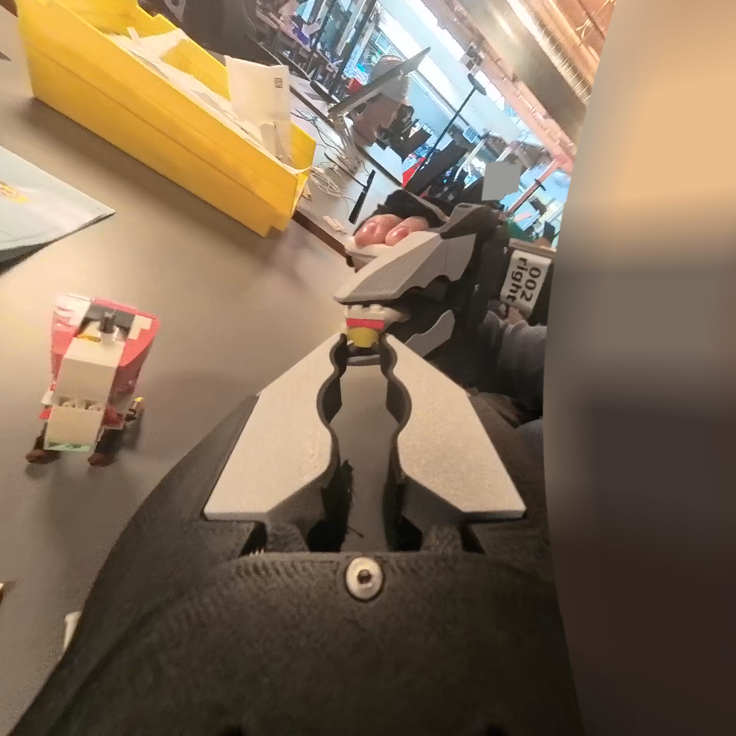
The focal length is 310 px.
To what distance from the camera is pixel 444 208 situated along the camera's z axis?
453.4cm

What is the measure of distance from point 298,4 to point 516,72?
3138mm

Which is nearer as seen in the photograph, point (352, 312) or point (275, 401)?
point (275, 401)

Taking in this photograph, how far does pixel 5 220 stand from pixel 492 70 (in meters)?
6.657

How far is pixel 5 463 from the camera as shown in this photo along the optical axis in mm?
150

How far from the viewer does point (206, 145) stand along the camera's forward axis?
0.358 metres

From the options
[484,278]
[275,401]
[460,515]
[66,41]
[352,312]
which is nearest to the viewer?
[460,515]

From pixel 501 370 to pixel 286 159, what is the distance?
480 millimetres

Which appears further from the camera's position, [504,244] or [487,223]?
[504,244]

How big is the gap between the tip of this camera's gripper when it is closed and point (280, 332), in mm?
212

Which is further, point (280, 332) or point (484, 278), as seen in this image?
point (280, 332)

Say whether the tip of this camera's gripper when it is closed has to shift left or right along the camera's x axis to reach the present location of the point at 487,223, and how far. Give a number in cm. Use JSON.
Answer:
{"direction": "right", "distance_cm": 7.0}

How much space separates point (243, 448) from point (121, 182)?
0.412 m

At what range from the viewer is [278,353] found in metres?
0.316

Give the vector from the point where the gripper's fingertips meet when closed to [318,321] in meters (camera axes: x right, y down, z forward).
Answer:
(-0.064, -0.045, 0.246)

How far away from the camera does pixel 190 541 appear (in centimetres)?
5.9

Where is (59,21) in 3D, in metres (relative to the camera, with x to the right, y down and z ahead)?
(-0.285, -0.321, 0.286)

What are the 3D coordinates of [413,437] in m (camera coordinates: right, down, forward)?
(0.012, 0.018, 0.081)

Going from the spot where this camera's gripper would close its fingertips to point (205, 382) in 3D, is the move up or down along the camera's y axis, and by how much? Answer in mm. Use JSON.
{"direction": "down", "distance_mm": 27}

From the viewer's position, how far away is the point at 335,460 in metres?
0.077

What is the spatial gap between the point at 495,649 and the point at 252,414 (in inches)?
2.86

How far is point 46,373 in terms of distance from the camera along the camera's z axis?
0.184 metres

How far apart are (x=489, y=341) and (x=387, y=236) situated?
27.3 cm

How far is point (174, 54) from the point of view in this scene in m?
0.428

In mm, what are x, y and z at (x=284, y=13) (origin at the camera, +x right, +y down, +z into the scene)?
(-1043, -4430, 3864)

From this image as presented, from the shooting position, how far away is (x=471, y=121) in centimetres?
499.8

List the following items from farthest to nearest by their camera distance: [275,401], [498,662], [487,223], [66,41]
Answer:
[66,41]
[487,223]
[275,401]
[498,662]
